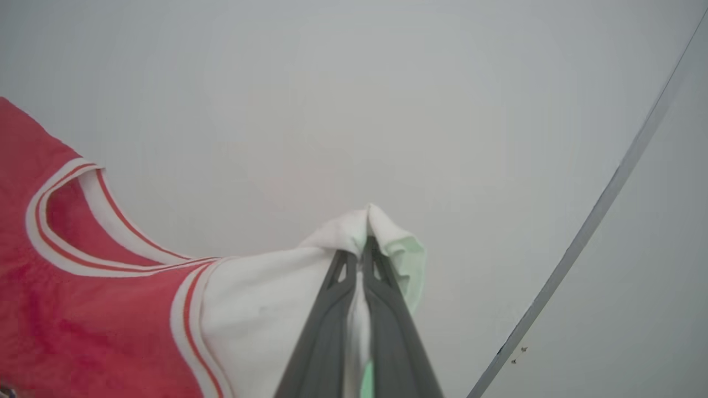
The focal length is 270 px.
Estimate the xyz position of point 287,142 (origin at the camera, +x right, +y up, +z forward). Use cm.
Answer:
(-9.3, 8.0, 39.6)

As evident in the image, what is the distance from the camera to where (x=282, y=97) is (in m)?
0.380

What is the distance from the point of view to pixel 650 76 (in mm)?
356

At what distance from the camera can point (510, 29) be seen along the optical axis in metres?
0.351

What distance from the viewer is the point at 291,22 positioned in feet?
1.203

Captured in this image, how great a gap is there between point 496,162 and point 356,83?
0.728 ft

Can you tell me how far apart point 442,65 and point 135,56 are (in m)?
0.426

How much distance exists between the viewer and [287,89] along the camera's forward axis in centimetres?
37.7

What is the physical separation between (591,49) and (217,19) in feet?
1.620

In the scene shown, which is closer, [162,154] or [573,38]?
[573,38]

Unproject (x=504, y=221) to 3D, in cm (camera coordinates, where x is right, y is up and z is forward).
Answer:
(22.2, -3.5, 40.5)

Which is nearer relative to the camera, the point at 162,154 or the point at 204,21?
the point at 204,21

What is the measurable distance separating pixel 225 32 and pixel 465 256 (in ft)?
1.538

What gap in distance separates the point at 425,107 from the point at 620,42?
26.9 cm

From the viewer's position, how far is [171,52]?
372mm

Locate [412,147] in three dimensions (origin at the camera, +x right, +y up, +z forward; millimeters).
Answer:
(83, 71, 387)

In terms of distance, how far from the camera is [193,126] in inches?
15.85

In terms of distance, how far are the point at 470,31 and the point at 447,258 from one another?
325mm

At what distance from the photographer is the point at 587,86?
1.171 ft

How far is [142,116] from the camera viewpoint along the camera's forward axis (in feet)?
1.322
